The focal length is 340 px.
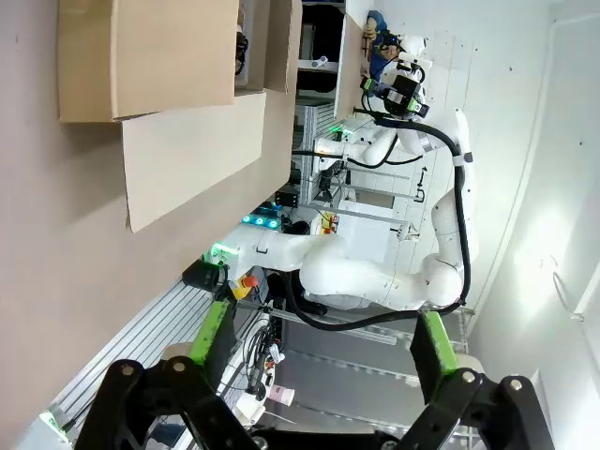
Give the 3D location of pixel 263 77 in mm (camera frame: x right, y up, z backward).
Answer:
(-65, 274, -569)

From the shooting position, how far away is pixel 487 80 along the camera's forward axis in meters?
2.778

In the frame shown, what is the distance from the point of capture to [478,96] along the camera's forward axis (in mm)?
2868

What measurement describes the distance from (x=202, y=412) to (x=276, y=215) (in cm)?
240.0

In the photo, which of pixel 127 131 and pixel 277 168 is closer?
pixel 127 131

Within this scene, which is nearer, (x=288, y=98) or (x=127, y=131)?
(x=127, y=131)

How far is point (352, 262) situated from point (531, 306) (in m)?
2.608

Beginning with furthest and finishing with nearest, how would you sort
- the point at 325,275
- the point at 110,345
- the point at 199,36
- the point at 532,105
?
the point at 532,105, the point at 325,275, the point at 110,345, the point at 199,36

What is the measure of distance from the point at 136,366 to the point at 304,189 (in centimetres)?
190.0

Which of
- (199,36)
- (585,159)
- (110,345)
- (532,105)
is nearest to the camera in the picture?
(199,36)

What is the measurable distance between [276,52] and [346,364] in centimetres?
303.2

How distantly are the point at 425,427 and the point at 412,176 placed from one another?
10.497ft

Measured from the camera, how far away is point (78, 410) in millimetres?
519

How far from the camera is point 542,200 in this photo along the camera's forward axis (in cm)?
266.2

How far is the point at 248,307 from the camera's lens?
1280mm

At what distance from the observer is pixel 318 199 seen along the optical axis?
2.183 metres

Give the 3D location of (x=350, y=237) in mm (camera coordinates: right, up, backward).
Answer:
(328, -50, -2207)

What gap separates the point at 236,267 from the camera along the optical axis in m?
1.006

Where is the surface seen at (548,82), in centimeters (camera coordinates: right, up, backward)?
(252.7, 150.1, -256.1)

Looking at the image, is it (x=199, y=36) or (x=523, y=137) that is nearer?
(x=199, y=36)

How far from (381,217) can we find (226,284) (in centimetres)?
121.0

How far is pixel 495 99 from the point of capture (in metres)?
2.827

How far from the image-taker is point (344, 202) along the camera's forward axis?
2.169 m
